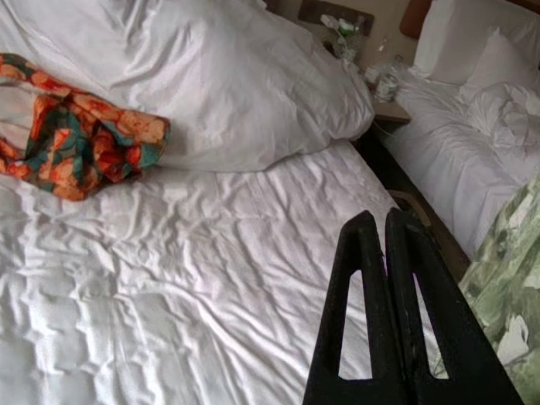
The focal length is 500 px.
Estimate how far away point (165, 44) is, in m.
1.00
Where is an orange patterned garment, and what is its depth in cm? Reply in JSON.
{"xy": [35, 120], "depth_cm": 85.4}
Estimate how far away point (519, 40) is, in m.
2.37
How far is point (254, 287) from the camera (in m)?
0.88
